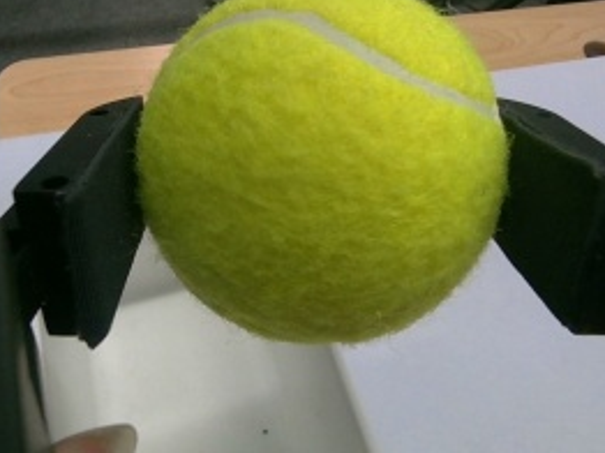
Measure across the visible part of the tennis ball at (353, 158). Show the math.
True span ≈ 6.7 cm
Opposite edges: (139, 158), (506, 158)
Apparent span = 506 - 139 = 367 px
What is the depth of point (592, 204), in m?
0.08
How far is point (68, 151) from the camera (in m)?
0.09
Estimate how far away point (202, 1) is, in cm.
157.5
